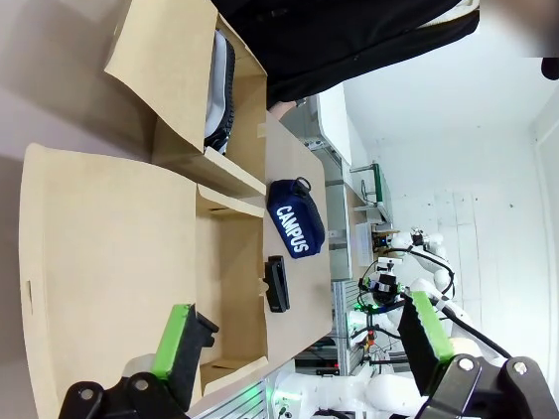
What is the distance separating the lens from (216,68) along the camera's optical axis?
17.89 inches

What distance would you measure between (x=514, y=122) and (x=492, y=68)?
94.8 cm

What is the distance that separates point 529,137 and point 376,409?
356.7 cm

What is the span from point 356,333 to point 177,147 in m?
1.930

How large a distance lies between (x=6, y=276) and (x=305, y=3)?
2.165 ft

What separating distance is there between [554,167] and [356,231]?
2405 millimetres

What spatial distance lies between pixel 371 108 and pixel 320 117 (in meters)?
2.117

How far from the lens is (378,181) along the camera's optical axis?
209.9 cm

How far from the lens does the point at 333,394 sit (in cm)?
94.0

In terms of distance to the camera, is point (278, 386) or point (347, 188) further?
point (347, 188)

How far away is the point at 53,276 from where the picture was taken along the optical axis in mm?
234

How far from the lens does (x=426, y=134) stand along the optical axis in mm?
3548

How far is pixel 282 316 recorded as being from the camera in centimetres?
79.9

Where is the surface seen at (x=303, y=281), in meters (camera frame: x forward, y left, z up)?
(0.949, -0.064, -0.193)

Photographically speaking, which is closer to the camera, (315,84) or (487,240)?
(315,84)

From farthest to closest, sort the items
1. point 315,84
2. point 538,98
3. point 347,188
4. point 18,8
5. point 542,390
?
1. point 538,98
2. point 347,188
3. point 315,84
4. point 18,8
5. point 542,390

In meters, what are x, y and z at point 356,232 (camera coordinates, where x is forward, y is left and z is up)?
(2.199, -0.481, -0.144)

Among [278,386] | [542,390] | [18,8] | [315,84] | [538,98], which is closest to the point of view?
[542,390]

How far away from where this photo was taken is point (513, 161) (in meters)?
3.170

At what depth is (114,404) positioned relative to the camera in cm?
8.5

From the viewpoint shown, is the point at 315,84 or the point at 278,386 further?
the point at 278,386

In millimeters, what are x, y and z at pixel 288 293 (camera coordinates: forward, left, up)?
(772, -19, -183)

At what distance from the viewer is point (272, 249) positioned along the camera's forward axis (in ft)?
2.598
